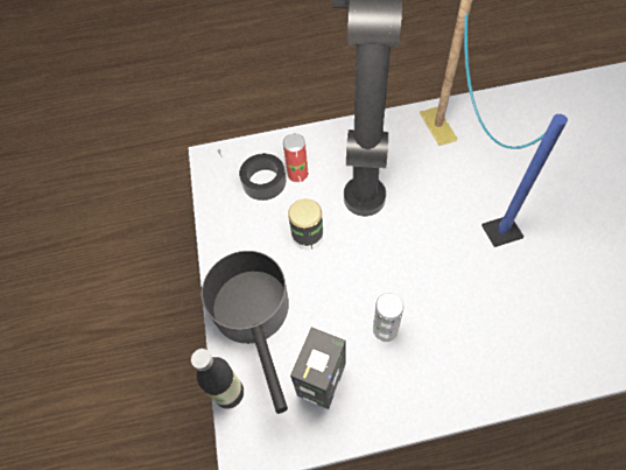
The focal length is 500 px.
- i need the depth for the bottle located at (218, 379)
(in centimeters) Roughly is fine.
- It's about 86 centimeters away.
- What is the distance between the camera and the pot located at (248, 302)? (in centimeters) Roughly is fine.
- That's 109 centimeters.
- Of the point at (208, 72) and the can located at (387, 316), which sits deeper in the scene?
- My answer is the point at (208, 72).
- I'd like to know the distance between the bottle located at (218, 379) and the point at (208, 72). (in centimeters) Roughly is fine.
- Estimated: 214 centimeters.
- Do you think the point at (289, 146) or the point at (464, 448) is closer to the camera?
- The closer one is the point at (289, 146).
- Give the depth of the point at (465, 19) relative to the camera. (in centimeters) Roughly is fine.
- That's 100 centimeters.
